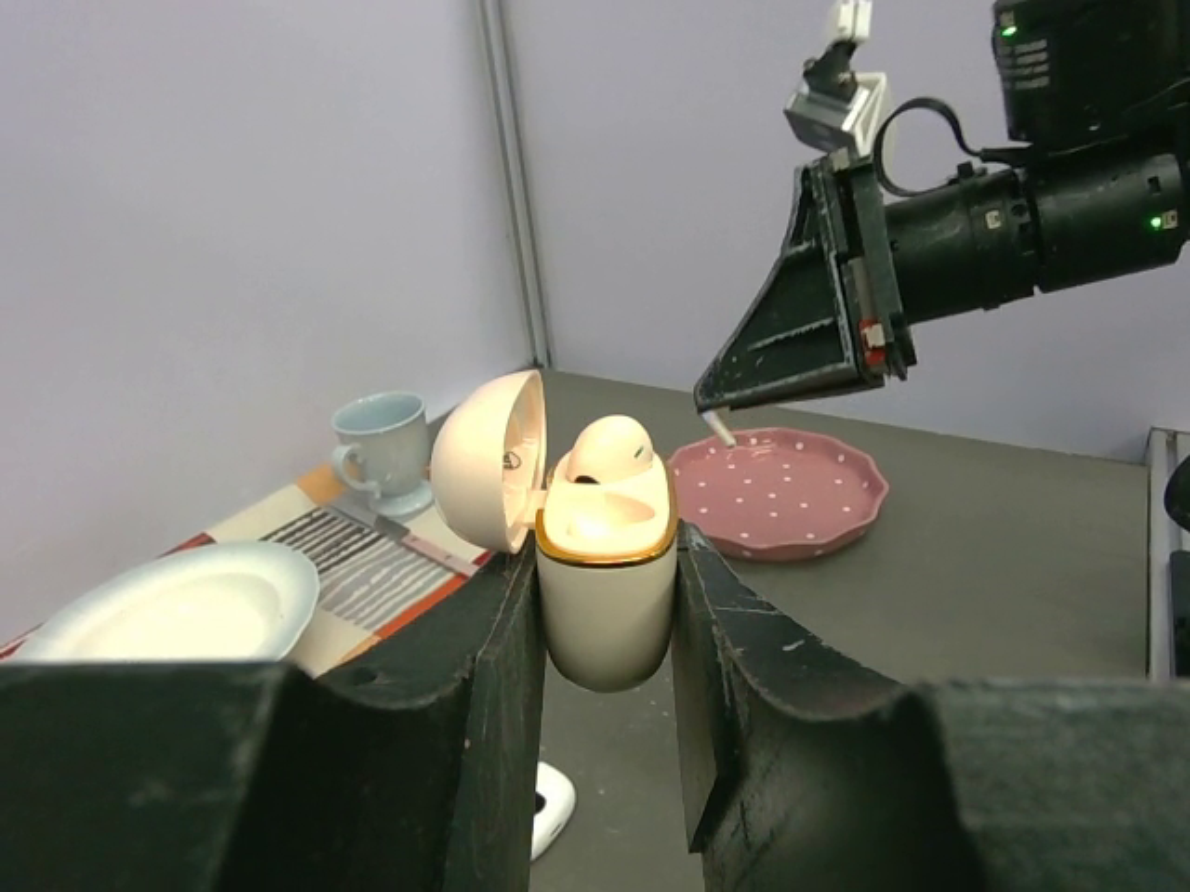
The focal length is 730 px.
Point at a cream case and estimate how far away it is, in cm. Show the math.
Pixel: (601, 515)
Edge pixels: (478, 388), (668, 636)
Size in the image = sqrt((668 - 478)^2 + (636 - 388)^2) = 312 px
Real size: about 5.2 cm
Distance = focal length * real size / size in the image = 730 * 5.2 / 312 = 12.2 cm
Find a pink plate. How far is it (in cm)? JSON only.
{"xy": [791, 493], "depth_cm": 63.9}
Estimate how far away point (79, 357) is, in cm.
57.4
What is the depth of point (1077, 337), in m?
0.674
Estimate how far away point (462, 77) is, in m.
0.852
